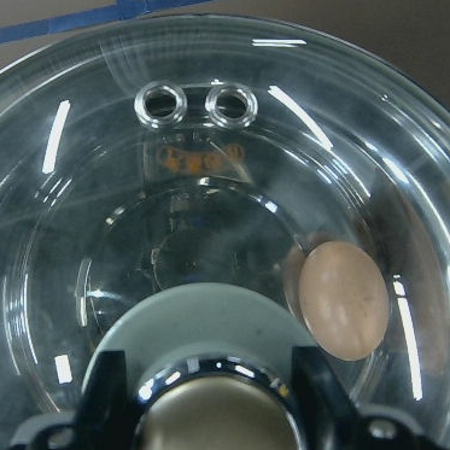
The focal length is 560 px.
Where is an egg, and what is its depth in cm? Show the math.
Position in the image: (343, 288)
Edges: (343, 241), (343, 358)
Apparent size = 358 - 241 = 117 px
Physical size ≈ 5.5 cm
Depth = focal length × physical size / apparent size = 560 × 5.5 / 117 = 26.3 cm
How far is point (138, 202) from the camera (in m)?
0.281
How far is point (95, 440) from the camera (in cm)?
11.3
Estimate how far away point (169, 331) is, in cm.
16.0
